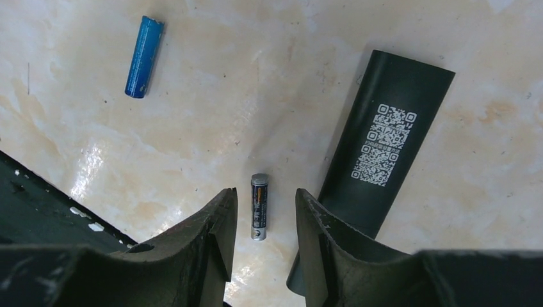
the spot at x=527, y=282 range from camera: 3.2 centimetres
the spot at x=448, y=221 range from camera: 16.4 centimetres
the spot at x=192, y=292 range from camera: 6.3 centimetres
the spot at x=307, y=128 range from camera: 15.5 centimetres
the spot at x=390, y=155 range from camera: 13.9 centimetres
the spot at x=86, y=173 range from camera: 18.3 centimetres
